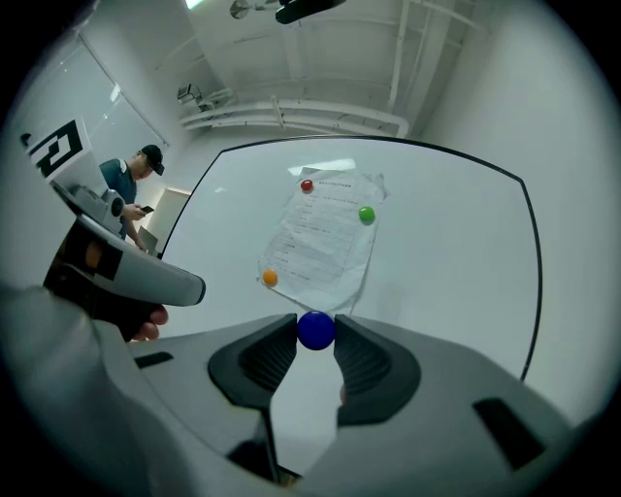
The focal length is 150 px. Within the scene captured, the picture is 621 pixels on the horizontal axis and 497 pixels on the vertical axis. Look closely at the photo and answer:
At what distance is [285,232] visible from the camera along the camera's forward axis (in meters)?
0.306

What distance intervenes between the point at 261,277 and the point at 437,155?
506mm

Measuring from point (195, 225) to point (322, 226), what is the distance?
0.450m

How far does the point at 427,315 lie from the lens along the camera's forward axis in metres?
0.185

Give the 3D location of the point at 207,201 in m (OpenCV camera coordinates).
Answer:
(-0.387, -0.159, 0.451)

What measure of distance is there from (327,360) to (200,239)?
470mm

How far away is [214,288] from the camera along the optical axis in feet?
1.024

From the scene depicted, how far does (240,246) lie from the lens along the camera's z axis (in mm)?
331

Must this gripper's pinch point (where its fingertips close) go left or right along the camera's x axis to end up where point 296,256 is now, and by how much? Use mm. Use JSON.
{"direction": "left", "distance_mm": 27}

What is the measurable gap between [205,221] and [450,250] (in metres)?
0.637

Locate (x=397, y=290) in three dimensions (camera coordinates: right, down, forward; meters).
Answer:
(0.134, 0.073, 0.212)

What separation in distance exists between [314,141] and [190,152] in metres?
2.837

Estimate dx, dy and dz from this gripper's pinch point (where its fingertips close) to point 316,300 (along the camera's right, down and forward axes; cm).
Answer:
(1.2, 4.1, 13.3)

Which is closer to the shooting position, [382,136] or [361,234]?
[361,234]

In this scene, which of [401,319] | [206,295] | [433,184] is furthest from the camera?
[206,295]

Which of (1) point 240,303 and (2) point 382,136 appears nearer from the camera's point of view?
(1) point 240,303

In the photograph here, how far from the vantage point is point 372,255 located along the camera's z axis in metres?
0.242

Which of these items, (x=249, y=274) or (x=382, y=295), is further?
(x=249, y=274)

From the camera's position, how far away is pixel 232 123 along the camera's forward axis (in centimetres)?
143.3

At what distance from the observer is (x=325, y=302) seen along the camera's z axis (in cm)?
23.3

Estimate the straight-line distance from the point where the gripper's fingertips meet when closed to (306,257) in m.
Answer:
0.171

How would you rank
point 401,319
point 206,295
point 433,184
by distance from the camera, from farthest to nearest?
point 206,295 > point 433,184 > point 401,319

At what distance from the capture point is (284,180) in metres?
0.364

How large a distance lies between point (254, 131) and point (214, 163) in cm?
157.8

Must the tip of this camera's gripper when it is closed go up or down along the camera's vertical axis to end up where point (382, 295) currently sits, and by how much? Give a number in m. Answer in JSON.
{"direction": "down", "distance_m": 0.028}

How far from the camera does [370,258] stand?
0.242 metres

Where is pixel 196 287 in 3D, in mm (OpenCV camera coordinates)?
(-87, 31, 89)
